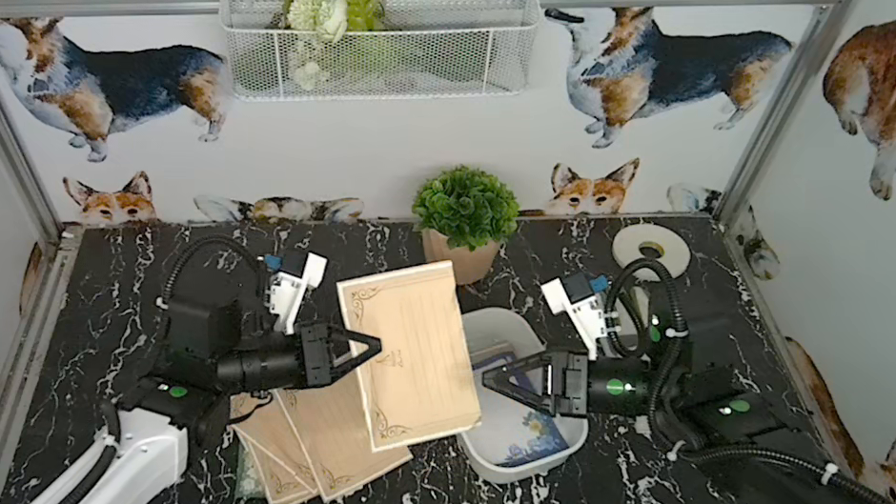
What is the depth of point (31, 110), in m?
1.087
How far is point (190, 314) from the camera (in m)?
0.622
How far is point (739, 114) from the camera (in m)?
1.125
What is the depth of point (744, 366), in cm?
105.1
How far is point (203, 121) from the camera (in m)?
1.111
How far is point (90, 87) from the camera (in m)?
1.059
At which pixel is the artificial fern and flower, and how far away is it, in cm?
(324, 6), 83.1 cm
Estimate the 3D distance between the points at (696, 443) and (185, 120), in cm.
85.0
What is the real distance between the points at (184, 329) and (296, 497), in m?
0.370
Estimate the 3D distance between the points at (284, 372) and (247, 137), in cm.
56.7
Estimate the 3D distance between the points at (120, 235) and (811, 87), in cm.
110.9
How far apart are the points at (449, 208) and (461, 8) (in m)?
0.268
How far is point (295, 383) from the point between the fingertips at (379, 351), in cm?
10.5
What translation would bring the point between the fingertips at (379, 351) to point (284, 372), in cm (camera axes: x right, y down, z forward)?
-9.5, 1.5, -6.5
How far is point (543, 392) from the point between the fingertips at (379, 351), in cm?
18.0
